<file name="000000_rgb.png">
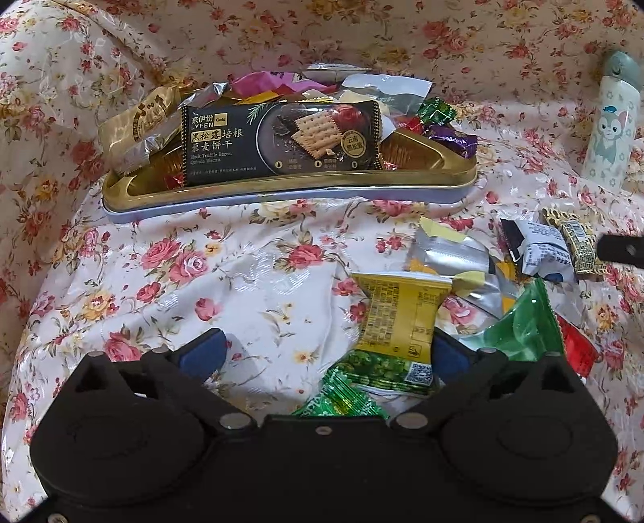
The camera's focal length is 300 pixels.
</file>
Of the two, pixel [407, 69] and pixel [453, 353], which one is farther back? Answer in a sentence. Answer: Pixel [407, 69] is deeper.
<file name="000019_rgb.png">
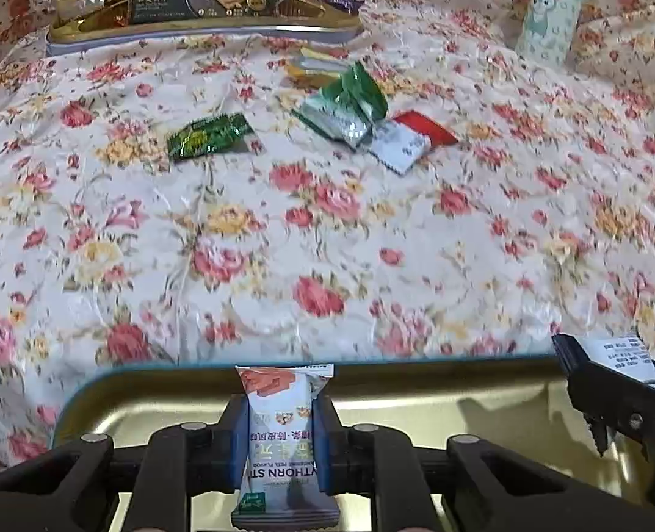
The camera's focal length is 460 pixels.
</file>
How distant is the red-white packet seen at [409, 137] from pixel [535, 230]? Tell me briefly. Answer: Best guess: 11.0 centimeters.
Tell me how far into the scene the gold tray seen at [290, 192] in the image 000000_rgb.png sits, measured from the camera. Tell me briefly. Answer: Around 18.3 centimeters.
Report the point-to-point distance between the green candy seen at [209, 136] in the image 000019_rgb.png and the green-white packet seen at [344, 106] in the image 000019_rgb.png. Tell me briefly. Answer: 9.4 centimeters
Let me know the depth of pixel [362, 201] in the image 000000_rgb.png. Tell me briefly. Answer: About 18.6 centimeters.
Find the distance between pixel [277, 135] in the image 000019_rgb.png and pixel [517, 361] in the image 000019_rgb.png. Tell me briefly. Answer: Around 21.4 centimeters, point to point.
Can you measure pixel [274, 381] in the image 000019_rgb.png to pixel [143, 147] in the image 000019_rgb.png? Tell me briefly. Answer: approx 21.0 centimeters
